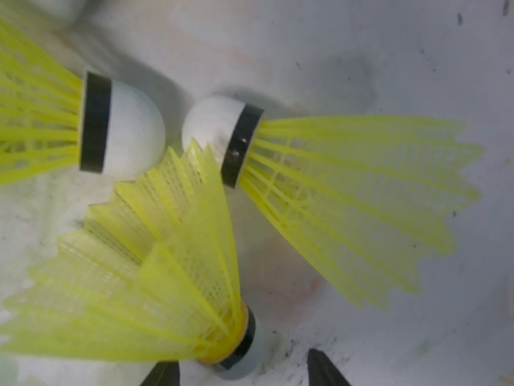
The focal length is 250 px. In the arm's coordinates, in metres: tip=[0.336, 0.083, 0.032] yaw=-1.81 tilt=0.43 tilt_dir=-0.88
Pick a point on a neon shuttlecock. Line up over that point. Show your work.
Neon shuttlecock: at (96, 125)
Spot straight below the gripper: (224, 332)
Error right in the picture ≈ -0.043 m
Error up in the picture ≈ 0.078 m
Picture right, in the arm's axes = (cos(yaw), sin(yaw)) = (cos(-1.81), sin(-1.81)) = (-0.237, -0.972)
Picture up, in the arm's axes = (-sin(yaw), cos(yaw)) = (0.972, -0.237)
Move = error right × picture right + error up × picture up = -0.043 × (-0.237, -0.972) + 0.078 × (0.972, -0.237) = (0.086, 0.023) m
Goal = tip + move = (0.336, 0.083) + (0.086, 0.023) = (0.422, 0.106) m
Distance to move = √(0.086² + 0.023²) = 0.089 m
Lined up to begin with (within 0.02 m)? 0.089 ≥ 0.02, so no
